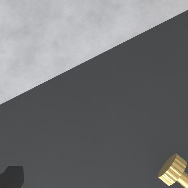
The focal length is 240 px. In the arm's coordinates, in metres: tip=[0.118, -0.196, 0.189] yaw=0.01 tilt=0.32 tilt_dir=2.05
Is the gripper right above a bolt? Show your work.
Bolt: at (177, 173)
Spot straight below the gripper: (135, 133)
Offset right in the picture ≈ 0.050 m
Offset up in the picture ≈ -0.044 m
Picture right, in the arm's axes = (cos(yaw), sin(yaw)) = (cos(0.01), sin(0.01)) = (1.000, 0.010)
Picture up, in the arm's axes = (-sin(yaw), cos(yaw)) = (-0.010, 1.000)
Move = offset right × picture right + offset up × picture up = 0.050 × (1.000, 0.010) + (-0.044) × (-0.010, 1.000) = (0.050, -0.043) m
New position = tip + move = (0.118, -0.196) + (0.050, -0.043) = (0.168, -0.239) m
Length of the move = √(0.050² + (-0.043)²) = 0.066 m
Lined up (within 0.02 m)? 0.066 ≥ 0.02, so no
